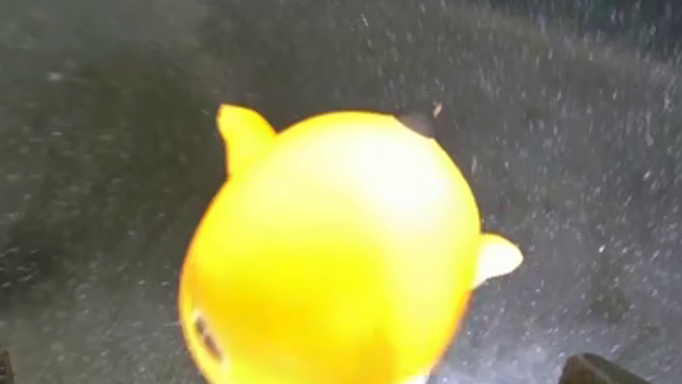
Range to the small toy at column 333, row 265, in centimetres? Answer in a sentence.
The distance between the lens and the small toy at column 333, row 265 is 11.3 centimetres.

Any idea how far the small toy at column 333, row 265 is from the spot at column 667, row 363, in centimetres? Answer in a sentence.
A straight line from the small toy at column 333, row 265 to the spot at column 667, row 363 would be 17.8 centimetres long.

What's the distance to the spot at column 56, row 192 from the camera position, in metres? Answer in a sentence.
The camera sees the spot at column 56, row 192 at a depth of 0.232 metres.

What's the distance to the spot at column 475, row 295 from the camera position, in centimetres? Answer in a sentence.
The spot at column 475, row 295 appears at a camera distance of 23.3 centimetres.

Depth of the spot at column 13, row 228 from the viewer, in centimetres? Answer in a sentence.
The spot at column 13, row 228 lies at roughly 22.9 centimetres from the camera.

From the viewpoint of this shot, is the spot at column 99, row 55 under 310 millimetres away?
Yes

